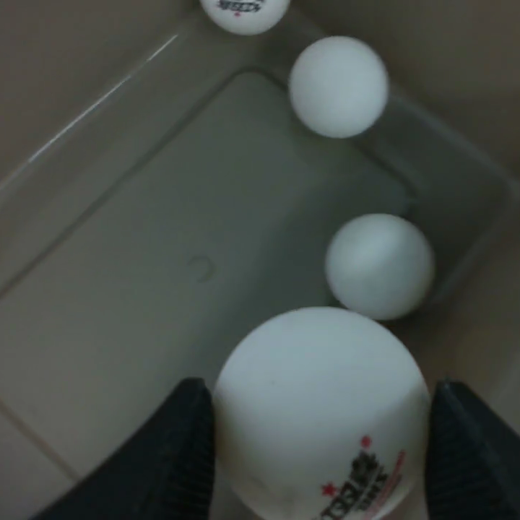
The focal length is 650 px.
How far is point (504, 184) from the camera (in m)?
0.28
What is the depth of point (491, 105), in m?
0.27
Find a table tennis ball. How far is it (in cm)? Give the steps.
Location: (319, 396)
Edge pixels: (215, 413), (427, 413)
Size in pixels = 427 − 215 = 212 px
True size ≈ 3.5 cm
Depth = focal length × true size ÷ size in pixels = 650 × 3.5 ÷ 212 = 10.7 cm
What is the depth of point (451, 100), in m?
0.28
